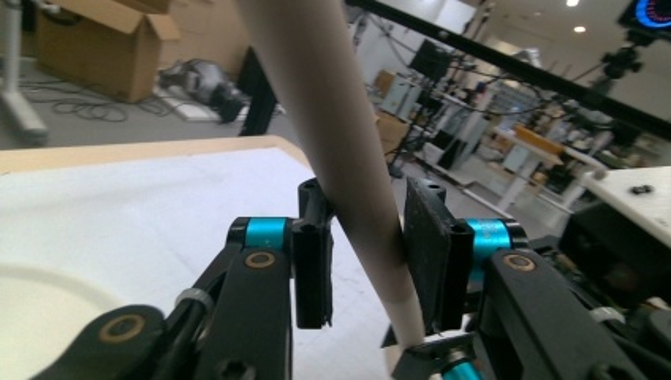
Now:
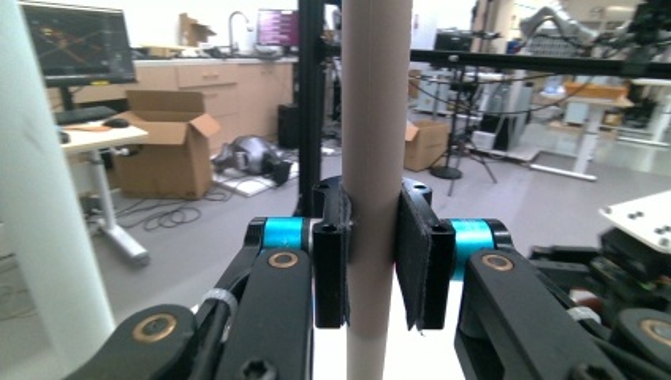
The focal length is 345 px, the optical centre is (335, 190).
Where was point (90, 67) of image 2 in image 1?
out of view
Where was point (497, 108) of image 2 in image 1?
[453, 129]
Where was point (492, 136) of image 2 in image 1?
[441, 153]
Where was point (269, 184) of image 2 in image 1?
[214, 117]
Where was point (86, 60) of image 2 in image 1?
out of view
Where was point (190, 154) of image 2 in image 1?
[136, 51]
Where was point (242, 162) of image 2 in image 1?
[193, 84]
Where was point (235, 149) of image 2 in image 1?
[188, 68]
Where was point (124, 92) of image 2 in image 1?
out of view
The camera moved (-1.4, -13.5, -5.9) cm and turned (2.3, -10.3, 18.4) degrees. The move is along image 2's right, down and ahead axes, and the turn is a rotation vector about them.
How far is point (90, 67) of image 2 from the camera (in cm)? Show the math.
Match in image 1: out of view, so can't triangulate
Estimated depth ~ 151.8 cm
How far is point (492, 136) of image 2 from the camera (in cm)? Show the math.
Match in image 1: (441, 153)
Lens distortion: small
Corrected for the turn = (441, 153) rotated by (-2.3, 10.3, -18.4) degrees = (495, 121)
Parallax in y = 121 - 136 = -15 px
Pixels from centre = 121 - 190 = -69 px
Depth = (focal length * move down - pixels from centre * move ahead) / parallax = (345 * (-13.5) - (-69) * (-5.9)) / (-15) = (-4657.5 - 407.1) / (-15) = -5064.6 / (-15) = 337.6 cm
